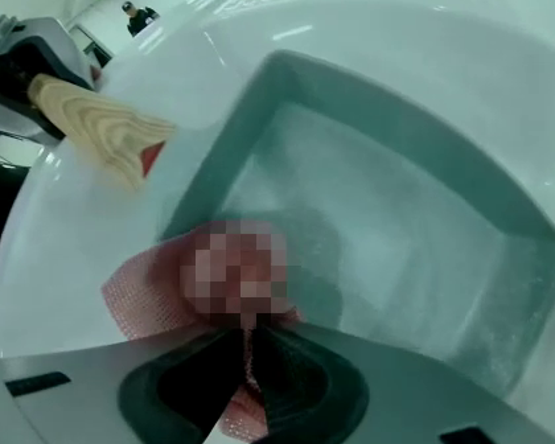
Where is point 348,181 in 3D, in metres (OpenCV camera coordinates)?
(0.040, -0.023, 0.111)

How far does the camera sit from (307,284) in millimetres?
108

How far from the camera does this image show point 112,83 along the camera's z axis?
12.2 centimetres

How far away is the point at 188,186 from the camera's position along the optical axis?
0.270 feet

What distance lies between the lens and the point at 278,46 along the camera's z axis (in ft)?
0.387

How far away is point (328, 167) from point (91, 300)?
0.641 feet

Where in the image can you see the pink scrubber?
[148, 284]

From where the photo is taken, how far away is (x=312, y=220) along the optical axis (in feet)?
0.364

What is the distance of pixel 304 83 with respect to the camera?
0.097m

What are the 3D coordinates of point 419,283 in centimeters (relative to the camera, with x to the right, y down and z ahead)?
(8.2, 3.5, 10.2)

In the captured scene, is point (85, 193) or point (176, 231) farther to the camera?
point (85, 193)

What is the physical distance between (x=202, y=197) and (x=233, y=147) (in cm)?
3.1

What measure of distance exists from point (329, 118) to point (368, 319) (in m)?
0.119

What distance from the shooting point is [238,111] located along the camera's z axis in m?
0.086

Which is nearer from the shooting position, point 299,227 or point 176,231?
point 176,231

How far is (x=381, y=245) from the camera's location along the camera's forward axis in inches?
4.21

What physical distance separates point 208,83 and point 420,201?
16.0 centimetres
